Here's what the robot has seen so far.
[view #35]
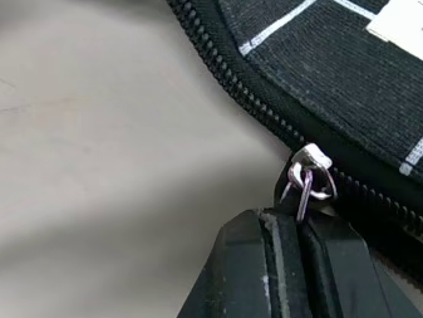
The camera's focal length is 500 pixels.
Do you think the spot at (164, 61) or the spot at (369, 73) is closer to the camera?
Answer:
The spot at (369, 73) sits closer.
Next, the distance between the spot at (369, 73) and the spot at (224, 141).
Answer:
Approximately 1.4 inches.
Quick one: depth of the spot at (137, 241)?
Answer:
Estimated at 4.2 inches.
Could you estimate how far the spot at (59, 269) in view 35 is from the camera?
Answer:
I'd estimate 4.1 inches.
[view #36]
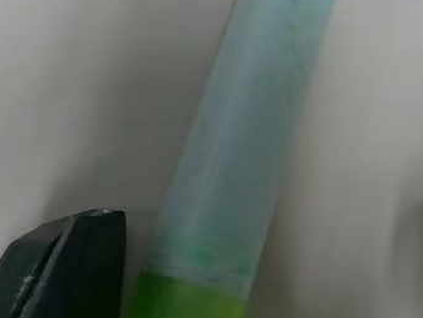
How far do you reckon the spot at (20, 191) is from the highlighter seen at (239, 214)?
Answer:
Best guess: 1.7 inches.
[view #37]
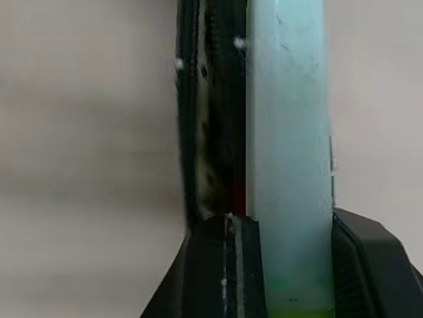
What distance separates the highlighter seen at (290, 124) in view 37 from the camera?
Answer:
It's about 3.5 inches away.
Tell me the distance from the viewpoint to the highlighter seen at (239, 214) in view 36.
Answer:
Its depth is about 3.3 inches.
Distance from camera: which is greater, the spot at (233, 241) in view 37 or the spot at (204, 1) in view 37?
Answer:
It would be the spot at (204, 1) in view 37.
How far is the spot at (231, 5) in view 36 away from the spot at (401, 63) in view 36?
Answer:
Roughly 1.7 inches in a straight line.
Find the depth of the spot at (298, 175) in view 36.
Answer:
Looks like 4.2 inches.
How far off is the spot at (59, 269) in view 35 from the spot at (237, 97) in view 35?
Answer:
Roughly 2.1 inches.
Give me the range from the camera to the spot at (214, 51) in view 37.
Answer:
Somewhere near 4.1 inches.
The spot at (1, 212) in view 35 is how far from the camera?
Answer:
The camera is 4.4 inches from the spot at (1, 212) in view 35.
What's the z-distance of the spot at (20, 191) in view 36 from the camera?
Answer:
Estimated at 3.9 inches.
